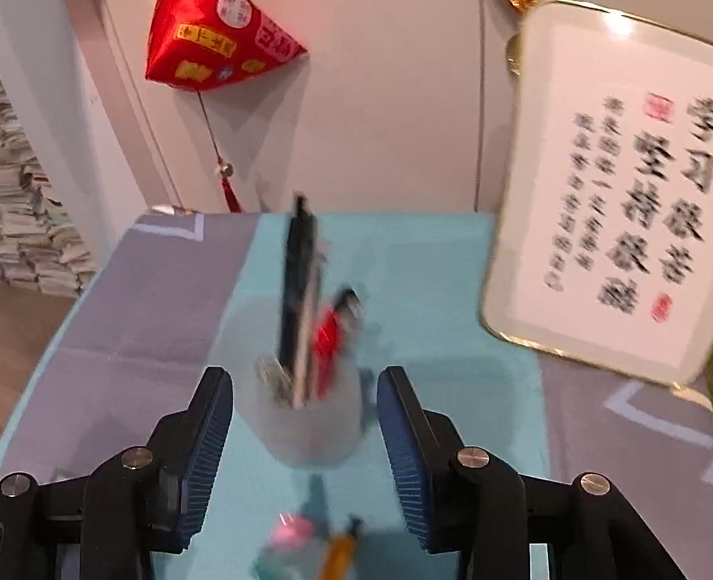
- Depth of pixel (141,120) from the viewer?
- Looks like 59.2 cm.
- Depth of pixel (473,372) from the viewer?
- Looks like 29.1 cm.
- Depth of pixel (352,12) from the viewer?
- Looks like 43.9 cm.
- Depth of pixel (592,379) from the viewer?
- Looks like 27.3 cm.
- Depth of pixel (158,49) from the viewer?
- Looks like 34.9 cm.
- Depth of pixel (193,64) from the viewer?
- Looks like 37.9 cm.
